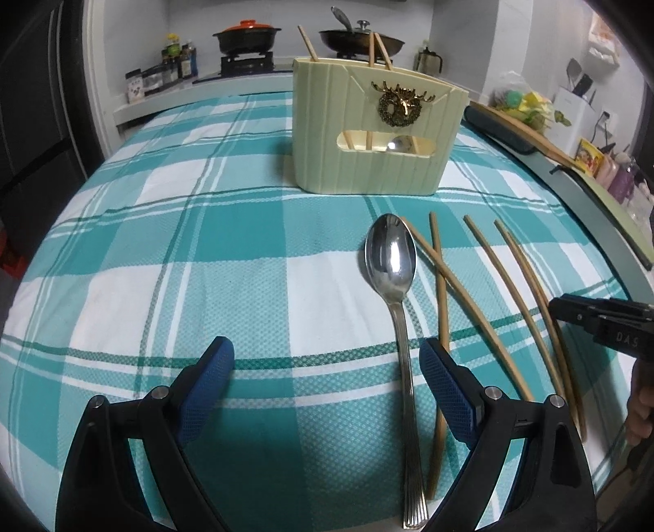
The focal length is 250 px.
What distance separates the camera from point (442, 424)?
0.348 feet

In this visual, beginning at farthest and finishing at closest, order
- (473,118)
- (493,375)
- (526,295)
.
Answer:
(473,118)
(526,295)
(493,375)

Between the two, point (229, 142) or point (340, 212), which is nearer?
point (340, 212)

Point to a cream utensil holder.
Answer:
(376,127)

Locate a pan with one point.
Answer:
[360,37]

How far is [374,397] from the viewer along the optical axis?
0.119m

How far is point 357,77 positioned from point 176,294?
0.202m

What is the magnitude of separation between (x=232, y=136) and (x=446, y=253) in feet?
1.095

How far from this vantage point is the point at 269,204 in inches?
8.52

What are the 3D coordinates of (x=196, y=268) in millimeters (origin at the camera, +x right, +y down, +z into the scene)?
(-92, -2, 165)

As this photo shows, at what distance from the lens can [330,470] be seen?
3.65 inches

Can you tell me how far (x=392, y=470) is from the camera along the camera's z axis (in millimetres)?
92

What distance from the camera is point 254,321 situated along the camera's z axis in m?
0.143

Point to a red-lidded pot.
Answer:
(247, 34)

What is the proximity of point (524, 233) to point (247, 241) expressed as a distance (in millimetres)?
300

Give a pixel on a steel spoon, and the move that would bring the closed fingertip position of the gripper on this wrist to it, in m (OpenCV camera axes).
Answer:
(392, 262), offset (0.043, -0.040, 0.026)

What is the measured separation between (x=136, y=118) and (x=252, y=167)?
1.988ft

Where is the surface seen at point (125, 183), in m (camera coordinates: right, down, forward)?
(-0.266, -0.117, 0.244)

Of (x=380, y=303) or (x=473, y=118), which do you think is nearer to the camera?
(x=380, y=303)

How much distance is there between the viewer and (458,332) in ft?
0.477

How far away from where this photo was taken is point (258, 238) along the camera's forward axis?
0.188m
